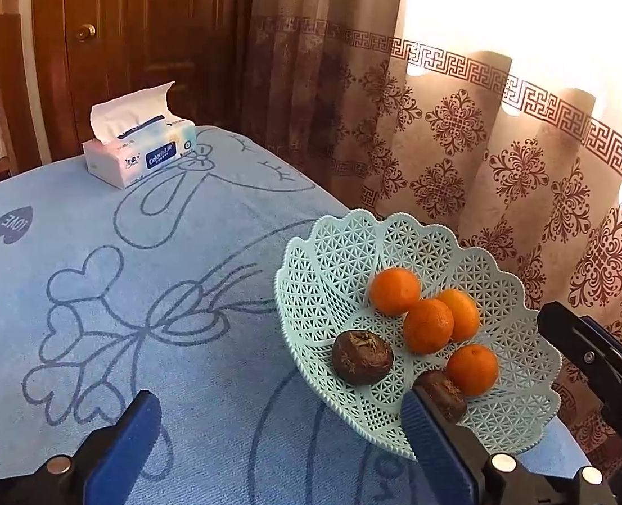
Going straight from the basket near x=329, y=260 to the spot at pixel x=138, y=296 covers 15.4 centimetres.
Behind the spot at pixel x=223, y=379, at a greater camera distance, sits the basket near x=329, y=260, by 6.2 centimetres.
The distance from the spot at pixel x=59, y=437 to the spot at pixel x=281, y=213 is 28.5 centimetres.
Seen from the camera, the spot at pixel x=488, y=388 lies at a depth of 20.9 centimetres.
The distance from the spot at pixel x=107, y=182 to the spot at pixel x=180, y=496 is 36.7 centimetres.
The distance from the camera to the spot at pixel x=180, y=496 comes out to 14.4 centimetres.
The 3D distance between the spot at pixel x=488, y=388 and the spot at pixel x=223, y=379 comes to 18.5 centimetres.
